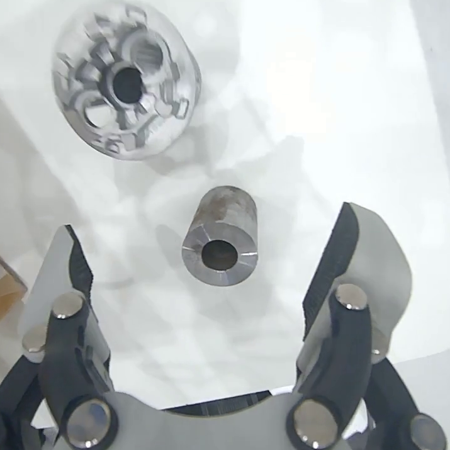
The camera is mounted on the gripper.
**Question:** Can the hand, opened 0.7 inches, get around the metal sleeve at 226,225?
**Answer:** no

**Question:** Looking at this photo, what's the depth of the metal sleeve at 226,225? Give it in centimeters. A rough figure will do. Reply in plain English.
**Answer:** The distance from the camera to the metal sleeve at 226,225 is 14 centimeters.

